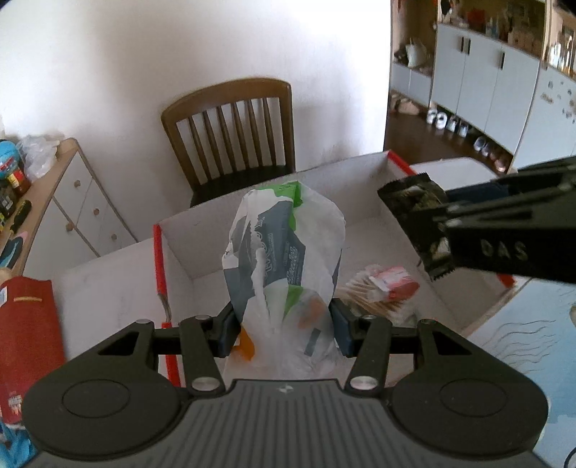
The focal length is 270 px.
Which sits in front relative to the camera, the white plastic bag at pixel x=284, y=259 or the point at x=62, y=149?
The white plastic bag at pixel x=284, y=259.
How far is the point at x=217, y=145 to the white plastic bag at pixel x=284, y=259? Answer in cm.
94.1 cm.
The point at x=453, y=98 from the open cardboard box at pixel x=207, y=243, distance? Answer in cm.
242.8 cm.
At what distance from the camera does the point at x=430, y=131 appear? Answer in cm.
198.3 cm.
